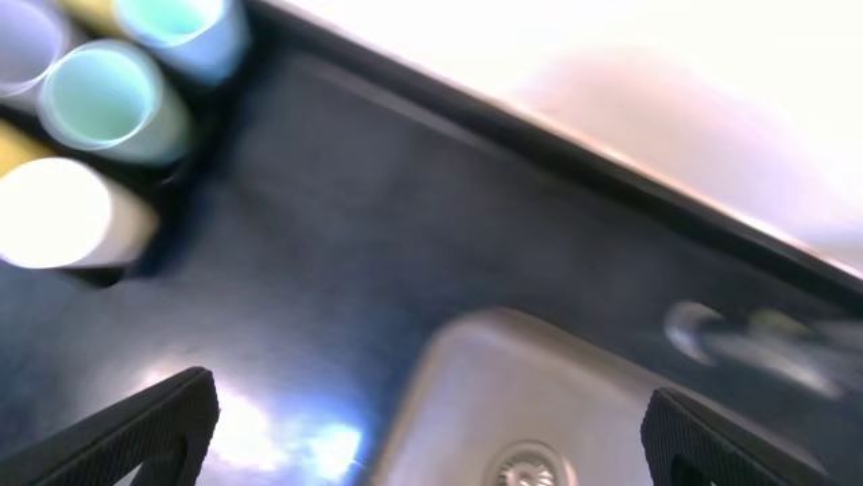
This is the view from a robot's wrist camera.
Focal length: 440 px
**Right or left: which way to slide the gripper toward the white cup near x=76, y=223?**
left

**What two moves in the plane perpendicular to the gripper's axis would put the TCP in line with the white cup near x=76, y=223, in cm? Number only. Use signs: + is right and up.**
-24.5, -5.1

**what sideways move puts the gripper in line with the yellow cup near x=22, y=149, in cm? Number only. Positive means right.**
-30.2

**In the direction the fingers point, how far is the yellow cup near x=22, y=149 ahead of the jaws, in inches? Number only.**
9.5

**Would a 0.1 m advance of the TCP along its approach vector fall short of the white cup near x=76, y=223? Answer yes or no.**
Yes.

